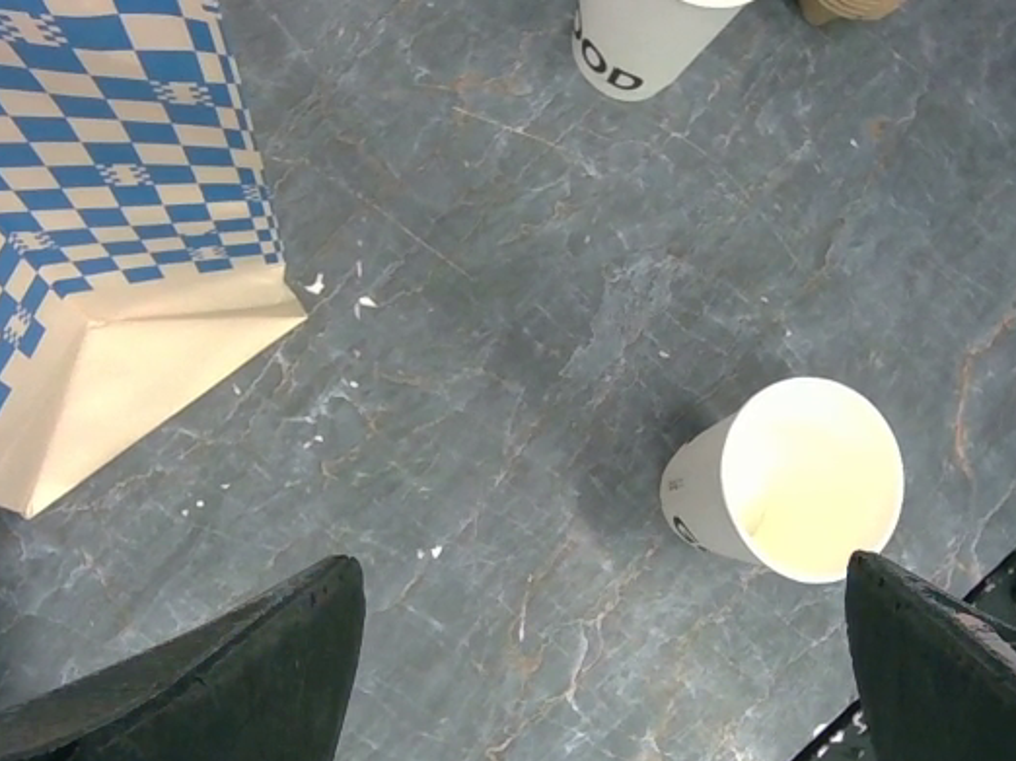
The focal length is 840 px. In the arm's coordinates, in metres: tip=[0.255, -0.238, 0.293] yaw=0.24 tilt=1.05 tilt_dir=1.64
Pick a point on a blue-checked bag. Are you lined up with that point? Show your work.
Blue-checked bag: pixel (6, 215)
Going straight down, the gripper lands at: (442, 586)
Offset right in the picture ≈ -0.141 m
Offset up in the picture ≈ 0.104 m
Picture right, in the arm's axes = (cos(yaw), sin(yaw)) = (cos(0.24), sin(0.24)) = (0.971, 0.238)
Picture up, in the arm's axes = (-sin(yaw), cos(yaw)) = (-0.238, 0.971)
Move = offset right × picture right + offset up × picture up = -0.141 × (0.971, 0.238) + 0.104 × (-0.238, 0.971) = (-0.162, 0.067) m
Target = tip + move = (0.255, -0.238) + (-0.162, 0.067) = (0.093, -0.171) m
Distance to move = √((-0.162)² + 0.067²) = 0.175 m
Lined up (within 0.02 m)? 0.175 ≥ 0.02, so no
